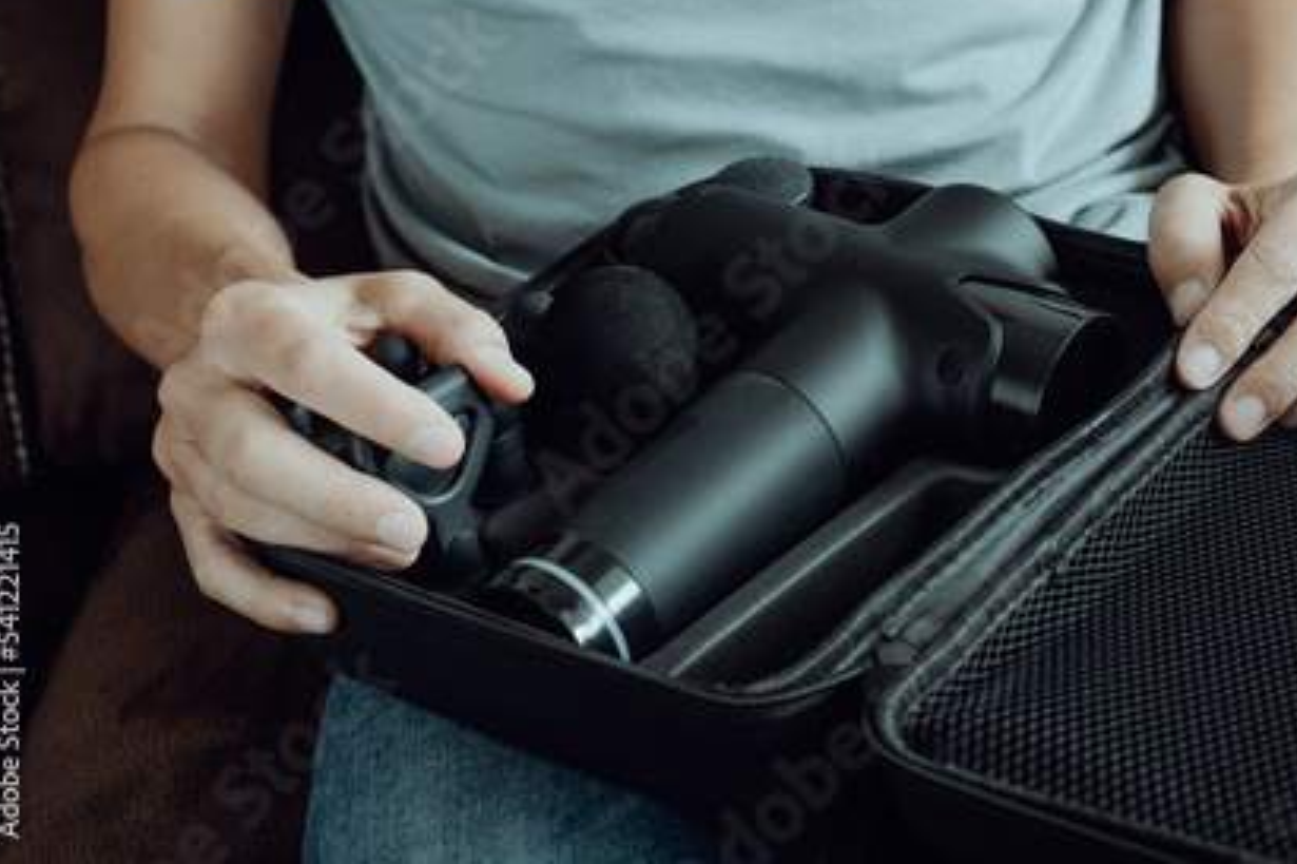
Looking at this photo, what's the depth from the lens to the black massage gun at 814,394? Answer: Close to 673 mm.
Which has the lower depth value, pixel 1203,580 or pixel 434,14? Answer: It's pixel 1203,580.
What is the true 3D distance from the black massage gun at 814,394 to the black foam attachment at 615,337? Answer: Close to 65 mm.
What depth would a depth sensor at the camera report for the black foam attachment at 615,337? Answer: Around 685 mm.
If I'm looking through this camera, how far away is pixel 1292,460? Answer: Pixel 1292,460 sits about 642 mm away.
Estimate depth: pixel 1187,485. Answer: 633 mm, roughly.
